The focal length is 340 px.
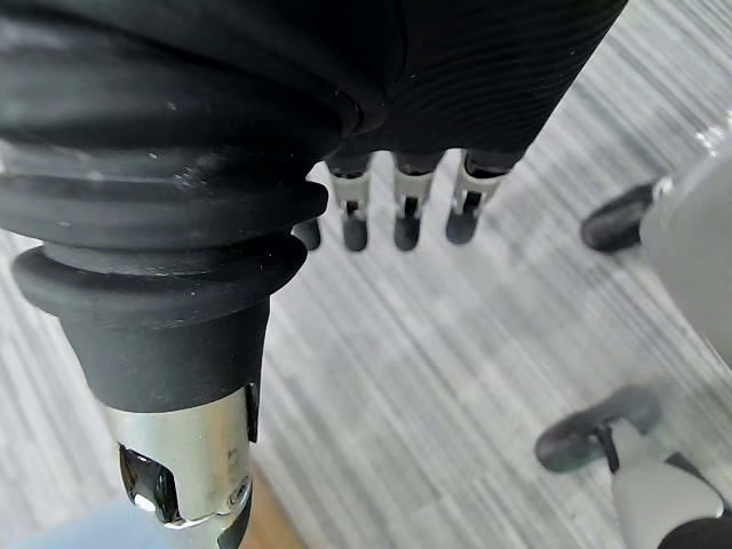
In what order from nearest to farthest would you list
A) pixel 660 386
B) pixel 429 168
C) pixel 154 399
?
pixel 154 399 < pixel 429 168 < pixel 660 386

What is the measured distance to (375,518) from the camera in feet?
2.08

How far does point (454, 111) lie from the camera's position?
80 mm

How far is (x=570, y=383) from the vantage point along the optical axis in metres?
0.53

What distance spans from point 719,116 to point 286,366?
804mm

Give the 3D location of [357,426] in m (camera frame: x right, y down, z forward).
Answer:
(0.000, 0.248, 0.632)

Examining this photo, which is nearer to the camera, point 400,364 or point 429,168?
point 429,168

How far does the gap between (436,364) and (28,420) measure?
4.406 feet

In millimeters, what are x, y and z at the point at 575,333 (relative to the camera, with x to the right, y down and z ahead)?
(330, 65, 521)

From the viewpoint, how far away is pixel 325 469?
663 mm

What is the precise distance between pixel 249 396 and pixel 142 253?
0.04 m

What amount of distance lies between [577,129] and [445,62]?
0.60 m

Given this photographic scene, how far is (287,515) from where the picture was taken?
710 mm

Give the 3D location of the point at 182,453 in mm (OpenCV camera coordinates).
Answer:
(-34, 32, 67)

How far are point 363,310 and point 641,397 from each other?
435 millimetres

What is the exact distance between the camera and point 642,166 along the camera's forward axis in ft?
1.65

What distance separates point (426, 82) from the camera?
0.224 ft

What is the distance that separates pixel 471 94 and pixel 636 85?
2.144 feet

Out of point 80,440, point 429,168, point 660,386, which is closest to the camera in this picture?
point 429,168

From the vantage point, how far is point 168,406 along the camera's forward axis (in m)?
0.06

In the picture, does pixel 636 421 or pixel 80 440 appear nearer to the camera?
pixel 636 421

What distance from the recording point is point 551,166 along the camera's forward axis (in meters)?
0.53

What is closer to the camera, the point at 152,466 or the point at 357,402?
the point at 152,466
